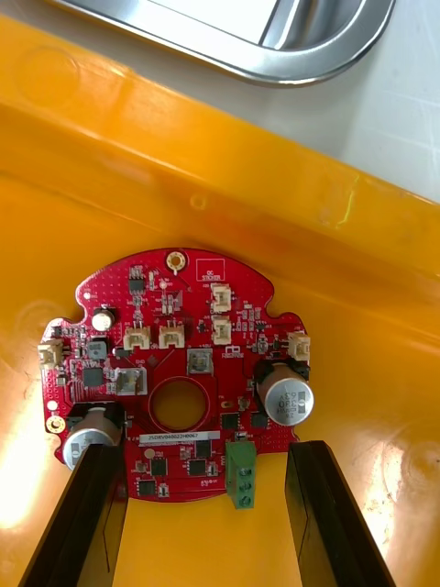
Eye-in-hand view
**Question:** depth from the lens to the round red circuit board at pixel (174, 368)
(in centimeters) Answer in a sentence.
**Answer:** Seen from the camera, the round red circuit board at pixel (174, 368) lies at a depth of 12.3 cm.

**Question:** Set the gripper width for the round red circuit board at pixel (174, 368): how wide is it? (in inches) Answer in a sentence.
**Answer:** In reality, the round red circuit board at pixel (174, 368) is 3.3 in wide.

